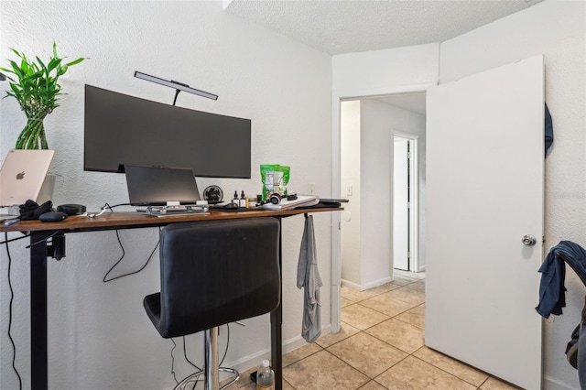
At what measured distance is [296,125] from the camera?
2.25 metres

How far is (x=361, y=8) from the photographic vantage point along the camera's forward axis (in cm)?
185

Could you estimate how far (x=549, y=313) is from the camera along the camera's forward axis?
150 centimetres

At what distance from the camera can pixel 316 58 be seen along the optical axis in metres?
2.40

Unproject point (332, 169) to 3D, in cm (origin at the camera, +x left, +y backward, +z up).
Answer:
(-36, -251, 23)

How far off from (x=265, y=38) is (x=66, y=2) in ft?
3.88

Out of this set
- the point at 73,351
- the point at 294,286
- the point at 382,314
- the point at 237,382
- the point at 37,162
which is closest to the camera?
the point at 37,162

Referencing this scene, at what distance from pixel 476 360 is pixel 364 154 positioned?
2.37 m

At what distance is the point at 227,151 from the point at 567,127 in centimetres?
206

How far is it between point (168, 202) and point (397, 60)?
2187mm

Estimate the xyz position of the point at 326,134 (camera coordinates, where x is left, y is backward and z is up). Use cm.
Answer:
(-30, -247, 54)

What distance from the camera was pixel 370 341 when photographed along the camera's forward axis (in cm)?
231

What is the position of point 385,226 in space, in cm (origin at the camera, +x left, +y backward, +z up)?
(-129, -383, -44)

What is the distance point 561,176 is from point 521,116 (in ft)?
1.44

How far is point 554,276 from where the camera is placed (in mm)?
1484

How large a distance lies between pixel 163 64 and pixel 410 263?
417cm

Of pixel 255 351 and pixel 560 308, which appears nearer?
pixel 560 308

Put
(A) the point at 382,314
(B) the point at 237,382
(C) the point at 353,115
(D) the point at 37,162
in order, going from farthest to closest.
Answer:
(C) the point at 353,115
(A) the point at 382,314
(B) the point at 237,382
(D) the point at 37,162

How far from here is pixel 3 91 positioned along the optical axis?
4.01ft

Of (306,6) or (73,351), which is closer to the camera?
(73,351)

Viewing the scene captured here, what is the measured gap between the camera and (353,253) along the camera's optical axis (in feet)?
11.8

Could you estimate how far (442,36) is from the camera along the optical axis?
2166 mm
